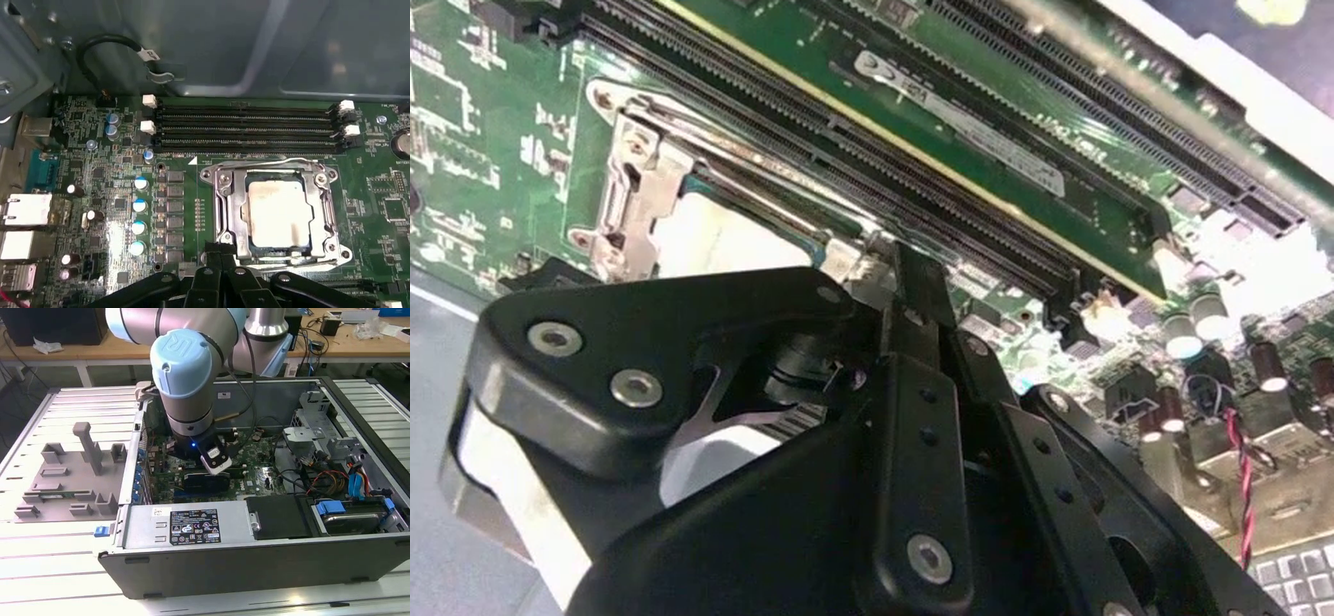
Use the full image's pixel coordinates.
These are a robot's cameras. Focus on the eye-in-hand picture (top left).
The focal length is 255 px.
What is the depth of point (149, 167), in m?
0.183
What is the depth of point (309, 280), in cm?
10.1
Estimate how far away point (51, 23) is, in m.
0.130
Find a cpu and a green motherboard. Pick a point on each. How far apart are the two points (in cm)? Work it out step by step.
Cpu: at (278, 212), depth ≈ 17.2 cm
Green motherboard: at (102, 172), depth ≈ 17.8 cm
Offset in the image plane ≈ 12.5 cm
Depth offset = 17.8 − 17.2 = 0.6 cm
Distance = √(offset in the image plane² + depth offset²) = √(12.5² + 0.6²) = 12.5 cm
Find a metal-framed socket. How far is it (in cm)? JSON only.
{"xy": [224, 192], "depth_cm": 17.7}
